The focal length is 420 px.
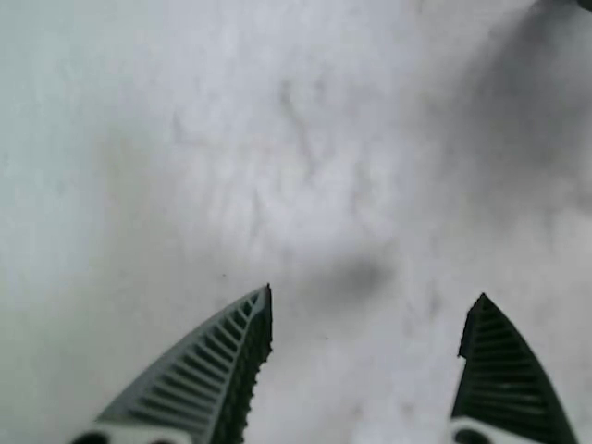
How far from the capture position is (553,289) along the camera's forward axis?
0.15 m

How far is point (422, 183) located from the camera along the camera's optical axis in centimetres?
16.5

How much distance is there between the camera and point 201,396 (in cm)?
8.7

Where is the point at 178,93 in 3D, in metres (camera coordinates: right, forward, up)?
(-0.054, 0.192, 0.059)

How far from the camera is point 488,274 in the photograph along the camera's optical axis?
0.505 ft

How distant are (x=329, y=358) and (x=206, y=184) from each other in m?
0.09

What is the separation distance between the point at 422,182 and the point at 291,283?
0.07m

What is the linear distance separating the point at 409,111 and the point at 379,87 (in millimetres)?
17

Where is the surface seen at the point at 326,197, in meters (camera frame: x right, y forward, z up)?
(0.012, 0.170, 0.011)

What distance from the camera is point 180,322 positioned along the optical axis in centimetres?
17.1

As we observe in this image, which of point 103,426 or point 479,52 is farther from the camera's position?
point 479,52

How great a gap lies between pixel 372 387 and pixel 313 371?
0.02 meters

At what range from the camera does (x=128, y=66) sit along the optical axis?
0.657ft

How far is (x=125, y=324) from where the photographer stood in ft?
0.57

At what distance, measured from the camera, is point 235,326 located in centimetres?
10.6

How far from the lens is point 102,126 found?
196 mm

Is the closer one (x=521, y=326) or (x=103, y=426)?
(x=103, y=426)

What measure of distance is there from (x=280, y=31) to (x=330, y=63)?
2.9 centimetres

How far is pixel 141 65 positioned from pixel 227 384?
0.17 meters

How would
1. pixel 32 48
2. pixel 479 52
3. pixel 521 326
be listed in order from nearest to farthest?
pixel 521 326, pixel 479 52, pixel 32 48

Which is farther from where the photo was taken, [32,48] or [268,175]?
[32,48]

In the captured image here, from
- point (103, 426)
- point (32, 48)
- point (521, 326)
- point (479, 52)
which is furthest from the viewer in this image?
point (32, 48)

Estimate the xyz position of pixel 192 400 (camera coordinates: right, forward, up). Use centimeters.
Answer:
(-2.1, 8.5, -3.6)
